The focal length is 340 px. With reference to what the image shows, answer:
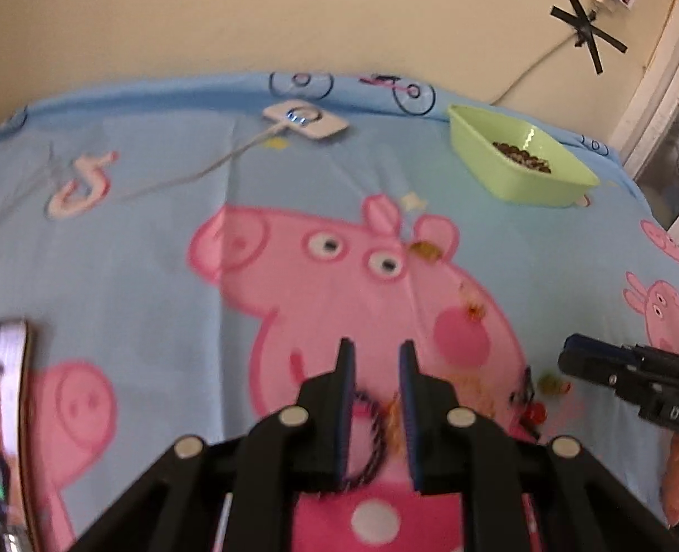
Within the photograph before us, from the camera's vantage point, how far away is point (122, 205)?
0.249 m

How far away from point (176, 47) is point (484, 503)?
0.503m

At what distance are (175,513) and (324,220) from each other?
0.241 meters

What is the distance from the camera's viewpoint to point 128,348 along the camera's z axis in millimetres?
174

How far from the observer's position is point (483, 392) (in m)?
0.191

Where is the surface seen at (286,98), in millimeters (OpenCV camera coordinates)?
(-71, -223, 389)

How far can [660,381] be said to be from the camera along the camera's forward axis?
4.78 inches

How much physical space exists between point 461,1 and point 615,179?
46.1 cm

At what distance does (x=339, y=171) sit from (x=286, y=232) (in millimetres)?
102

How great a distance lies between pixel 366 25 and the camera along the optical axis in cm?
36.9

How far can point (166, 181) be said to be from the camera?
0.906 ft

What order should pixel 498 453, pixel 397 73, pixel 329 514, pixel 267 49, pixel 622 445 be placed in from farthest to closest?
pixel 397 73 → pixel 267 49 → pixel 622 445 → pixel 329 514 → pixel 498 453

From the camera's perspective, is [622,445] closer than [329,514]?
No

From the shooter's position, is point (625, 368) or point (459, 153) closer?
point (625, 368)

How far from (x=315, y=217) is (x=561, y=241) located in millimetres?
263

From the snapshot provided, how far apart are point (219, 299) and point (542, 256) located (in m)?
0.285

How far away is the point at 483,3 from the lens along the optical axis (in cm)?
34.8

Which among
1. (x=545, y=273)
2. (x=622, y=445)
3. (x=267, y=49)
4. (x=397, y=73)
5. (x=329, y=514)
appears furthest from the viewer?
(x=397, y=73)

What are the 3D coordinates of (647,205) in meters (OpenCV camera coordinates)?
(0.626, -0.147, 0.481)

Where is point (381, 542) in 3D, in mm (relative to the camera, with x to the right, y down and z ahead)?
(17, 131, 131)

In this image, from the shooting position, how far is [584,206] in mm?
386

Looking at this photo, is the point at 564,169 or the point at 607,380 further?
the point at 564,169

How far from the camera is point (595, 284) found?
0.278 m
